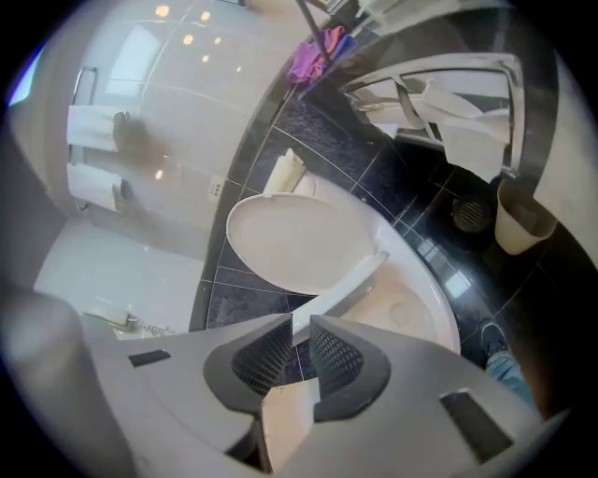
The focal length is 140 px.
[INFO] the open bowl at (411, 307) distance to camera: 45 centimetres
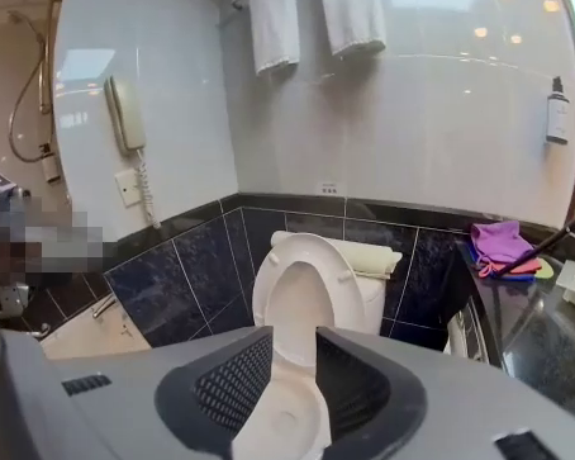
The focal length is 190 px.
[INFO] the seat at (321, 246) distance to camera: 48 centimetres
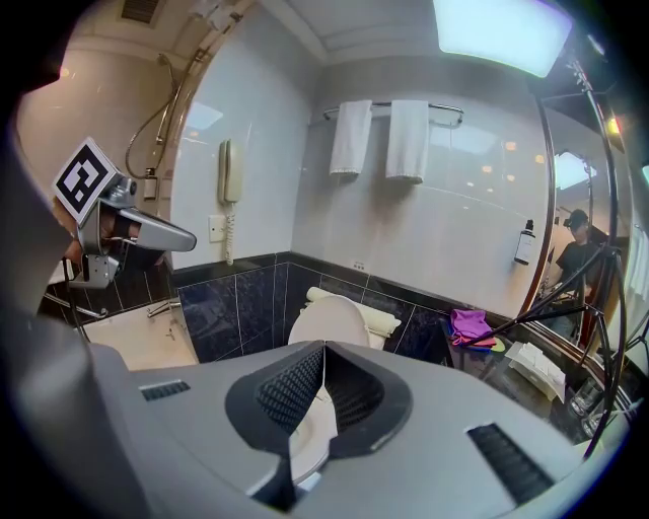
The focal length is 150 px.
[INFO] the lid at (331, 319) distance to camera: 56 centimetres
